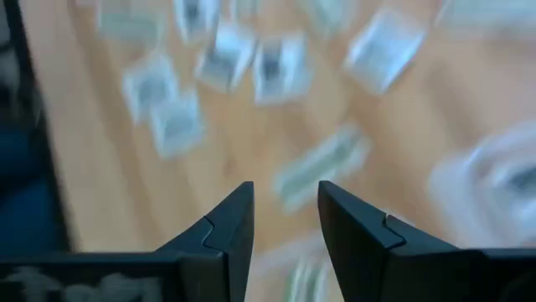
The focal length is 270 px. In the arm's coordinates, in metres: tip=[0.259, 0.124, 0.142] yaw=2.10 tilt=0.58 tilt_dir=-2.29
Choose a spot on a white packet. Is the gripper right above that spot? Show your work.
White packet: at (383, 47)
Spot straight below the gripper: (311, 199)
Offset right in the picture ≈ 0.073 m
Offset up in the picture ≈ 0.145 m
Picture right, in the arm's axes = (cos(yaw), sin(yaw)) = (cos(2.10), sin(2.10)) = (-0.505, 0.863)
Picture up, in the arm's axes = (-sin(yaw), cos(yaw)) = (-0.863, -0.505)
Move = offset right * picture right + offset up * picture up = 0.073 * (-0.505, 0.863) + 0.145 * (-0.863, -0.505) = (-0.162, -0.010) m
Target = tip + move = (0.259, 0.124) + (-0.162, -0.010) = (0.097, 0.114) m
Distance to move = sqrt((-0.162)^2 + (-0.010)^2) = 0.162 m
Lined up (within 0.02 m)? 0.162 >= 0.02, so no
